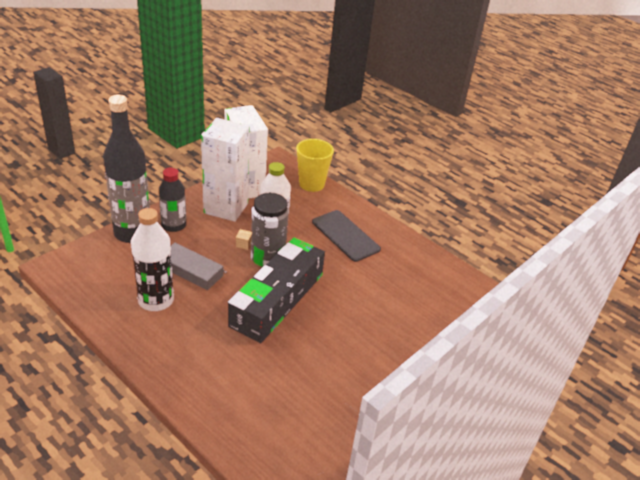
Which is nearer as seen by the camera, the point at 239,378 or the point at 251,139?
the point at 239,378

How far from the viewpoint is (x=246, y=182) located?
147.7cm

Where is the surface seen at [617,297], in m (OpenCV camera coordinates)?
(1.180, 0.228, 2.768)

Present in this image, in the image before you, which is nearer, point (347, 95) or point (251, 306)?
point (251, 306)

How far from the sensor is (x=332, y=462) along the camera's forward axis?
105.2 centimetres

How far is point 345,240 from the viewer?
1.444 meters

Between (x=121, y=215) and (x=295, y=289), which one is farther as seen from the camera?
(x=121, y=215)

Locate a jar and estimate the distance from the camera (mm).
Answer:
[268,227], 1299 mm

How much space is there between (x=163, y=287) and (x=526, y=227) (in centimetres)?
219.3

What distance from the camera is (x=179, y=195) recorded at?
138.0 centimetres

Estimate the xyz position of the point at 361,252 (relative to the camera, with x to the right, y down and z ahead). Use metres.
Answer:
(0.084, 0.025, 1.418)

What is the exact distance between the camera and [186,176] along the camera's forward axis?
3150mm

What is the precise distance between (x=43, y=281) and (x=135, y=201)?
0.732 ft

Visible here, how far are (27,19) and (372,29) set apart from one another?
211.7cm

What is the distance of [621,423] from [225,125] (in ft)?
5.579

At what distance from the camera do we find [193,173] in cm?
317.2

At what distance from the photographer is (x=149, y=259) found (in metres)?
1.179

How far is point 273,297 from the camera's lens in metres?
1.219
